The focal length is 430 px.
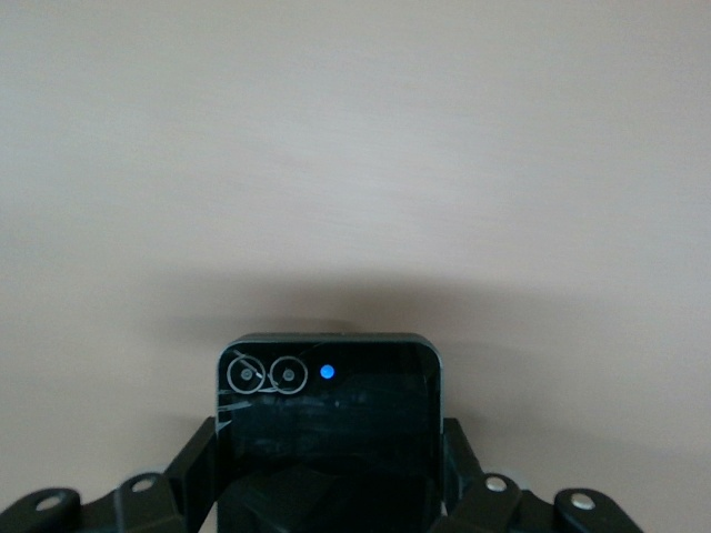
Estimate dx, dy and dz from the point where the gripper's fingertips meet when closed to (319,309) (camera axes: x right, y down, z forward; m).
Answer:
(-0.006, -0.047, 0.012)

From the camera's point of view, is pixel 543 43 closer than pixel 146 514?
No

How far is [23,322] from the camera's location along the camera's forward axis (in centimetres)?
18.2

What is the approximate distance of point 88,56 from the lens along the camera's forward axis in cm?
17.2

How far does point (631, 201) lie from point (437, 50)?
3.80 inches

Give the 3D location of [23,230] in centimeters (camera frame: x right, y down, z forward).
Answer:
(-14.0, -1.7, 17.9)

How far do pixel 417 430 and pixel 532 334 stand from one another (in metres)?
0.07

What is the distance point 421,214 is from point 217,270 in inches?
3.39

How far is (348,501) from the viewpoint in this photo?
12.7cm

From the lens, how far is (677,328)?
17.1 cm

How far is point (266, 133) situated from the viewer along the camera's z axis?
172 millimetres

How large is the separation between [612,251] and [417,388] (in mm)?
102

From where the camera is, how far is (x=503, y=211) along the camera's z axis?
0.17 m

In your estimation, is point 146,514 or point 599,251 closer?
point 146,514

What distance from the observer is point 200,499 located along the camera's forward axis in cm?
12.8

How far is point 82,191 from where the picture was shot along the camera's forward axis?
0.18 meters

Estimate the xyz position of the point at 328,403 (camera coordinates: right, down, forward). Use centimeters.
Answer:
(-0.9, 4.0, 12.9)

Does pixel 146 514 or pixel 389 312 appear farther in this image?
pixel 389 312

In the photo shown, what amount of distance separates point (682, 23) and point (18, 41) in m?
0.26

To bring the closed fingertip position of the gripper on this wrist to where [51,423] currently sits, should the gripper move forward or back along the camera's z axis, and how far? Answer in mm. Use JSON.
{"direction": "forward", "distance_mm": 21}

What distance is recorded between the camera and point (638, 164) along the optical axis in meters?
0.17

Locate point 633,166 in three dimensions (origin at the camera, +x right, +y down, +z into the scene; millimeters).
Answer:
(107, -41, 167)

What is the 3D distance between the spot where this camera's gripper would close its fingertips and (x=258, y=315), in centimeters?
5.5

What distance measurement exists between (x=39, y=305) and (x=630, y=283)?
244 millimetres

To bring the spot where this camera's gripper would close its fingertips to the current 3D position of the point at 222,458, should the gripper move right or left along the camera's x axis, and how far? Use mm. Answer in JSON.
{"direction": "left", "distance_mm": 31}
